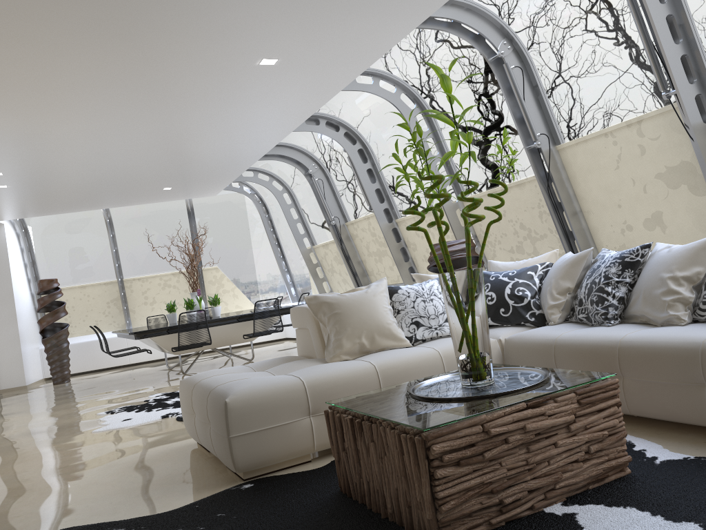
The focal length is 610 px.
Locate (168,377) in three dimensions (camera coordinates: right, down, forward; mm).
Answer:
(-2684, 1641, 8898)

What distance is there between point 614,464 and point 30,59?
14.8 feet

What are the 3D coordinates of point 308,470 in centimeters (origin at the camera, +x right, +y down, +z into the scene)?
(-24, 110, 329)

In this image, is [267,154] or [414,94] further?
[267,154]

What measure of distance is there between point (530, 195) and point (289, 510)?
4419mm

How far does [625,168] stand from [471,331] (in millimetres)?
3212

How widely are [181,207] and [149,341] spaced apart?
394 cm

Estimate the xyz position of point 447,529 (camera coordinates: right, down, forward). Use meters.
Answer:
(0.33, 0.92, 2.13)

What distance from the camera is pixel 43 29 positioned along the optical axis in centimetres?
400

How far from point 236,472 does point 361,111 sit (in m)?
5.57

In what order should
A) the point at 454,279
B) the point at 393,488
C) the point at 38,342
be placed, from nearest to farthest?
1. the point at 393,488
2. the point at 454,279
3. the point at 38,342

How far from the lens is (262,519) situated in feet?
8.66

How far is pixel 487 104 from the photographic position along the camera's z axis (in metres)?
6.25

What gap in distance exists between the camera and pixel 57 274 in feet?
39.1

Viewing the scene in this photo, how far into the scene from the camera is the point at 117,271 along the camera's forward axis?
11963 millimetres

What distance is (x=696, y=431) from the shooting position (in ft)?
9.68

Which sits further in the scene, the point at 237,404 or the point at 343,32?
the point at 343,32

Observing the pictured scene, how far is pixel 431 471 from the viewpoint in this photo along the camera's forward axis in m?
2.14

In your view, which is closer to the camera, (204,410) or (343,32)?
(204,410)

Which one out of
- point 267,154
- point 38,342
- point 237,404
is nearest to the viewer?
point 237,404

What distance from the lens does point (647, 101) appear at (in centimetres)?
481

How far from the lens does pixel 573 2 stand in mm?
4918

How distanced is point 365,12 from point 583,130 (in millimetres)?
2256
